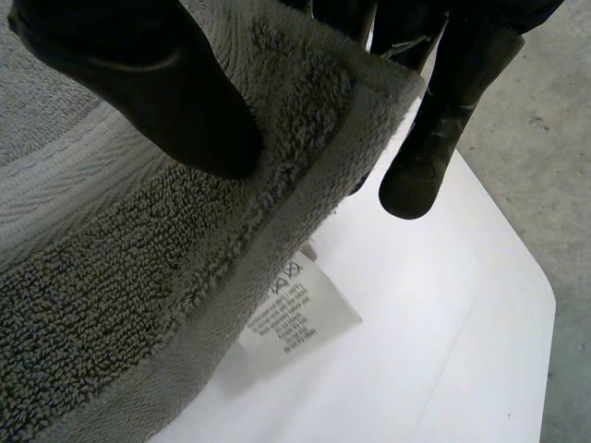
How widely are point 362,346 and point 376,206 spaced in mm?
139

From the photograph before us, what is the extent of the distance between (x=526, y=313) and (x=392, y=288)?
0.852 feet

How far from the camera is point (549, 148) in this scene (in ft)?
1.642

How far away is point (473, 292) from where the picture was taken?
1.249 ft

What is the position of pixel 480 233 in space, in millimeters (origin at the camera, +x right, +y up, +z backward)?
(243, -19, -467)

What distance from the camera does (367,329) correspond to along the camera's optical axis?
261 millimetres

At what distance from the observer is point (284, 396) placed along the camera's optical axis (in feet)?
0.671

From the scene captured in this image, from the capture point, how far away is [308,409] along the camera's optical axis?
20.9 centimetres

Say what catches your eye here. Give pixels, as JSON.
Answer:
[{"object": "white care label", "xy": [294, 313]}, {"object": "towel", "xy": [120, 278]}]

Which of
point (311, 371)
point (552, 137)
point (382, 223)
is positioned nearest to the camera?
point (311, 371)

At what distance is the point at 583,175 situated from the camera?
1.604 feet

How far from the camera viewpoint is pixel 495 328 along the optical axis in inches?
14.86

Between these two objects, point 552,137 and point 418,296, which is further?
point 552,137

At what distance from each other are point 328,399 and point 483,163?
476 millimetres

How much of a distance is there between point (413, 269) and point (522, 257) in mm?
295

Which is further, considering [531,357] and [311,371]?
[531,357]

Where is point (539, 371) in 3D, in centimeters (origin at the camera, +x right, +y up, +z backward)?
(27.8, -17.2, -40.5)

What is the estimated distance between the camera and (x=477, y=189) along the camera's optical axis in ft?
1.779
